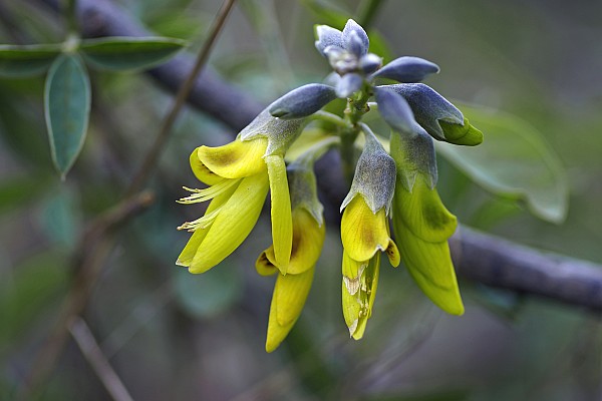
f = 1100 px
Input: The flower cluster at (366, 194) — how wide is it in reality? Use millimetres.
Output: 41
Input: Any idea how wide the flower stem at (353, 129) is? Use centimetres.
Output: 0.2
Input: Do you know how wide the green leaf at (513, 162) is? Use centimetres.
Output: 1.3
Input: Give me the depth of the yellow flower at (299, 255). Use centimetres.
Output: 14.3
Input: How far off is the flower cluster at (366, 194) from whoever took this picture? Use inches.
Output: 5.5
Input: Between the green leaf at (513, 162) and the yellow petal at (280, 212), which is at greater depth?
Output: green leaf
